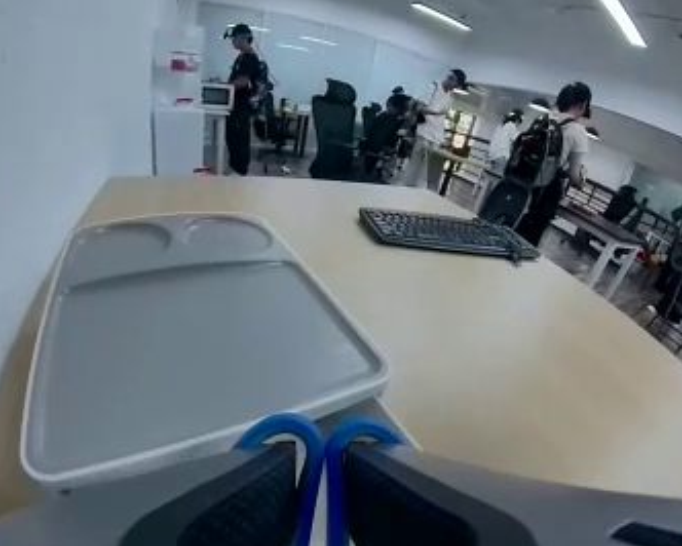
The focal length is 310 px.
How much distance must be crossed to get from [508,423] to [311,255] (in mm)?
337

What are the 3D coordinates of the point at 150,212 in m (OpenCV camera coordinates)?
(-0.334, -0.112, 0.490)

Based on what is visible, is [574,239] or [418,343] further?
[574,239]

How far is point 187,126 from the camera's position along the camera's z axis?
1.543 meters

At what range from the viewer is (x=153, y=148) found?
58.94 inches

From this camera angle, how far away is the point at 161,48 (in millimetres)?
1278

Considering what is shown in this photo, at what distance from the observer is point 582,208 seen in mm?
1980

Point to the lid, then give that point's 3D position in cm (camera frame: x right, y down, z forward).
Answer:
(187, 343), at (-8.8, 4.1, 16.3)

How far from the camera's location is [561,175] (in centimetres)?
177.8

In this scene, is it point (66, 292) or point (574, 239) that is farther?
point (574, 239)

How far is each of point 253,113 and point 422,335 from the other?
3437 millimetres

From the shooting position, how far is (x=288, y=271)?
25.5 centimetres

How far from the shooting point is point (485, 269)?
0.568 meters

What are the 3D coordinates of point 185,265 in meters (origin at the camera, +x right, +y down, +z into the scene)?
(-0.119, -0.007, 0.222)

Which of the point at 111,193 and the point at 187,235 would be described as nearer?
the point at 187,235

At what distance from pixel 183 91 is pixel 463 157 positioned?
3017 mm

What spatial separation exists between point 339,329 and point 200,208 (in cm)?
45.4

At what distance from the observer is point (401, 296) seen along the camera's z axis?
0.419 m
